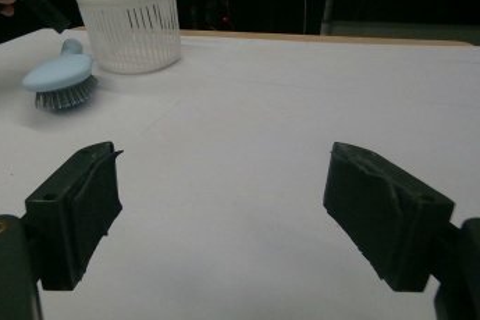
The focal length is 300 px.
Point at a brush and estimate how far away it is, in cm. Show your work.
Pixel: (61, 80)
Edges: (47, 62), (81, 102)
Size in pixels = √((81 - 47)² + (102 - 62)²) = 52 px
True size ≈ 5.5 cm
Distance = focal length × true size / size in pixels = 300 × 5.5 / 52 = 31.7 cm
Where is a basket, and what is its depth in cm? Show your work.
Pixel: (128, 13)
Edges: (90, 34), (177, 23)
Size in pixels = √((177 - 90)² + (34 - 23)²) = 88 px
True size ≈ 11.0 cm
Distance = focal length × true size / size in pixels = 300 × 11.0 / 88 = 37.5 cm
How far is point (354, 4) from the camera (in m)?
1.487
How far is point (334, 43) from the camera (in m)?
0.415
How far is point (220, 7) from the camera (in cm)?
185.5
